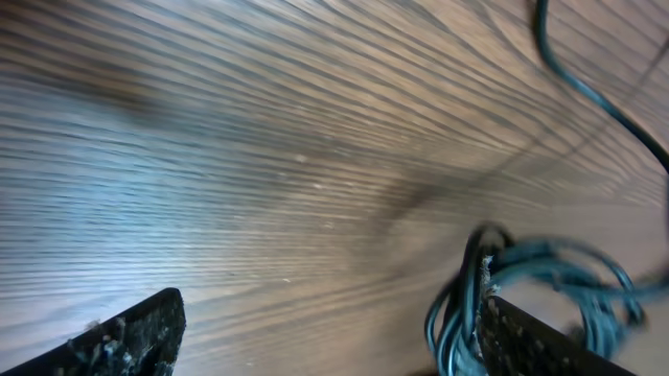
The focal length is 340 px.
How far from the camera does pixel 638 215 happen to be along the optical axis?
0.432 m

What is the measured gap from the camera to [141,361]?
0.254 feet

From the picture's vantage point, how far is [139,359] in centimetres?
7.6

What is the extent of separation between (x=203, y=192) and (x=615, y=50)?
24.2 centimetres

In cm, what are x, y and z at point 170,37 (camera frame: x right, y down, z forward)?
(-4.8, -4.4, 9.9)

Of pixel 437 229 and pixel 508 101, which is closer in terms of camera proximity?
pixel 508 101

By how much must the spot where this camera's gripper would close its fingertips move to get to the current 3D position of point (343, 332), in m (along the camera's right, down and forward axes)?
(0.007, 0.078, 0.168)

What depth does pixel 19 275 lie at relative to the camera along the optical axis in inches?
4.78

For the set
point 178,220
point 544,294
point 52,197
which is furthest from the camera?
point 544,294

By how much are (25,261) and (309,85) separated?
120 mm

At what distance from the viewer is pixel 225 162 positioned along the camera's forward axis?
0.429 feet

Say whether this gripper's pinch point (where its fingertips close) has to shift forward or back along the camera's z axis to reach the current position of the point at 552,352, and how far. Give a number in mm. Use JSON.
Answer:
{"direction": "back", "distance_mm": 30}

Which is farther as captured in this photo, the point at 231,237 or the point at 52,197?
the point at 231,237

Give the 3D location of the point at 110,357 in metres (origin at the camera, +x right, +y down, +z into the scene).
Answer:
(-0.043, 0.032, 0.065)

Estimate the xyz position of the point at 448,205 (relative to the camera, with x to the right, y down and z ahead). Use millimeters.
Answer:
(73, 11, 219)

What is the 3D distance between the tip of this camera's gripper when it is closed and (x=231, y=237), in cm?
7.7

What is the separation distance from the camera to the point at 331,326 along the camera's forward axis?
248 mm

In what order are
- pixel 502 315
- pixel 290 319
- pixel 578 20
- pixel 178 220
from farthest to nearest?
1. pixel 290 319
2. pixel 578 20
3. pixel 178 220
4. pixel 502 315

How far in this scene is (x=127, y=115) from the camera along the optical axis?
10.6 cm

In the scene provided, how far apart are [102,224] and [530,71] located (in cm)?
20.9

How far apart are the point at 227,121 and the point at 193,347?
0.460 feet

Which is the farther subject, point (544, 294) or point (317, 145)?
point (544, 294)

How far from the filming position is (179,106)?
111 mm

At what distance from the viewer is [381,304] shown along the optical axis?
0.859ft

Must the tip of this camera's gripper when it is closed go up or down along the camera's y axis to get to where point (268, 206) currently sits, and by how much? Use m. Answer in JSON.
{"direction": "up", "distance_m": 0.026}

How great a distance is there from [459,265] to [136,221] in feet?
0.794

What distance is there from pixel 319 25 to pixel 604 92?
0.695ft
